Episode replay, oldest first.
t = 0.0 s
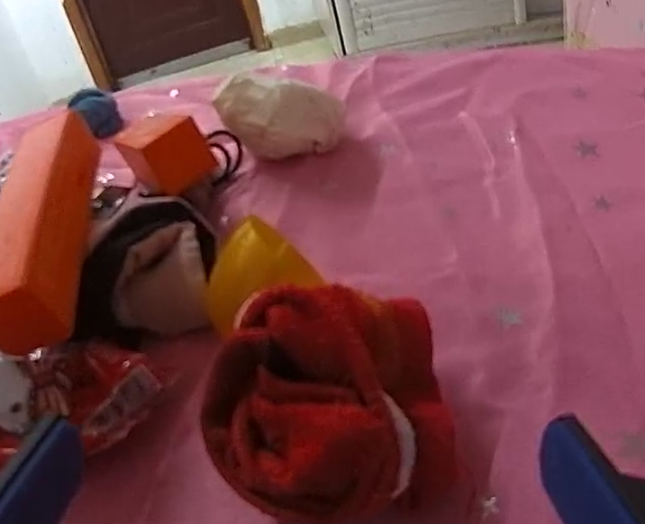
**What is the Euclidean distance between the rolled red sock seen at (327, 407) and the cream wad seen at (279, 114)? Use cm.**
14.8 centimeters.

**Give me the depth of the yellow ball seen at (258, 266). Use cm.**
15.1 centimeters.

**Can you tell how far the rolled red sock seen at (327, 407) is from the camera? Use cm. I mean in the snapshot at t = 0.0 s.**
11.1 centimeters.

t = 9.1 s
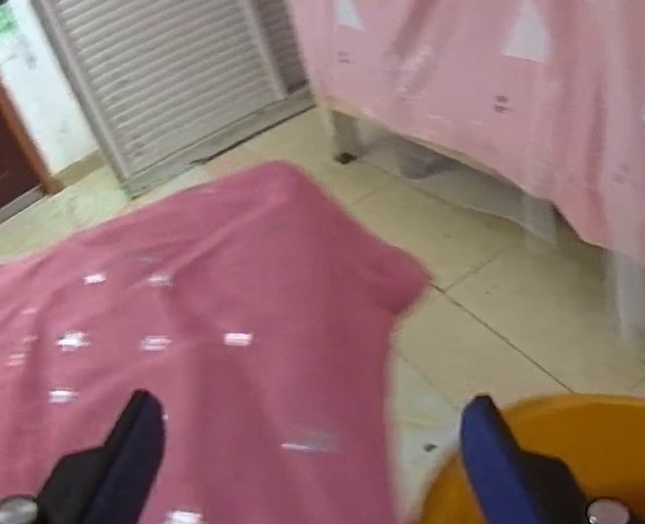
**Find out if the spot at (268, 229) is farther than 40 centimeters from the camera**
No.

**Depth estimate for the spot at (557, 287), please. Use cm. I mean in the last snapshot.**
119.2 centimeters.

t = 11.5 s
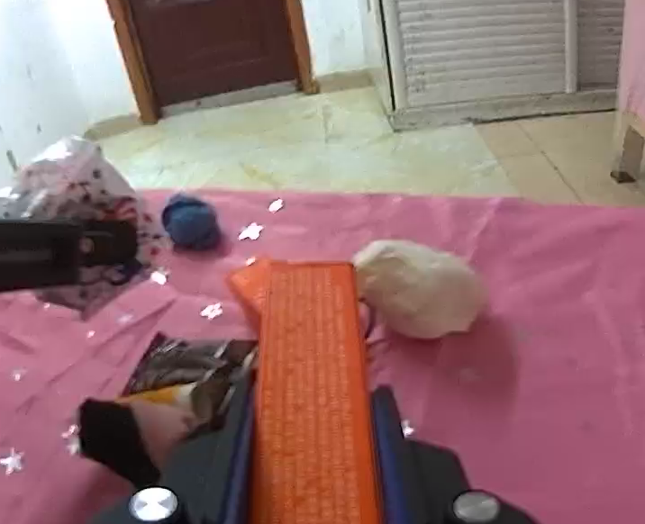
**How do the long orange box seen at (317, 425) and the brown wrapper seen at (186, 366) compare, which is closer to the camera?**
The long orange box.

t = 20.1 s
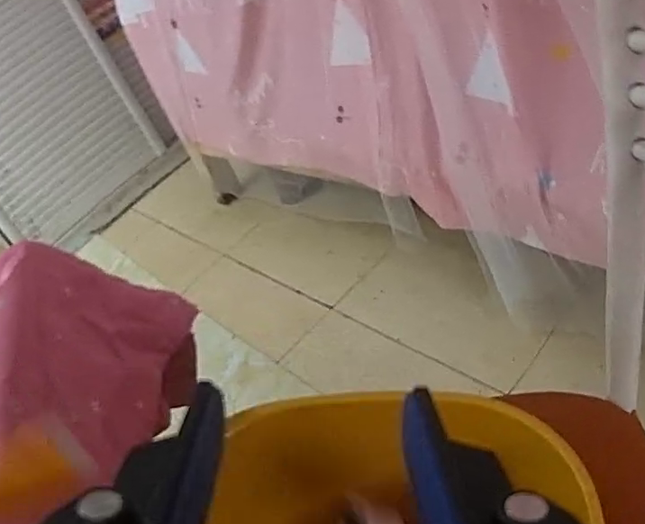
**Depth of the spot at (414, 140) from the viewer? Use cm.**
100.4 centimeters.

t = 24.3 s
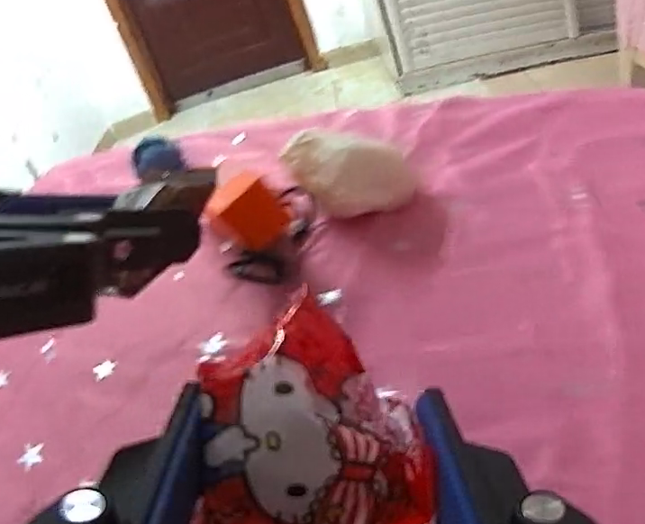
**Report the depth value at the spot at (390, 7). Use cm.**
191.7 centimeters.

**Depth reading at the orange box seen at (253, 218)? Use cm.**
21.9 centimeters.

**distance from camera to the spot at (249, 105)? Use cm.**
251.6 centimeters.

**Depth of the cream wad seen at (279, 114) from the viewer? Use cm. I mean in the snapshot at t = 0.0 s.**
22.6 centimeters.

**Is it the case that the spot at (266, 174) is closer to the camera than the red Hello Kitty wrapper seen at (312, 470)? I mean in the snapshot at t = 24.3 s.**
No.

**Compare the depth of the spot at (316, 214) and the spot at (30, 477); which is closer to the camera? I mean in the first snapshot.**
The spot at (30, 477).

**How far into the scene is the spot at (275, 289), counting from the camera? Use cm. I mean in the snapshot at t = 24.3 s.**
23.9 centimeters.

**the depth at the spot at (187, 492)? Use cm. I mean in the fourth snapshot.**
8.4 centimeters.

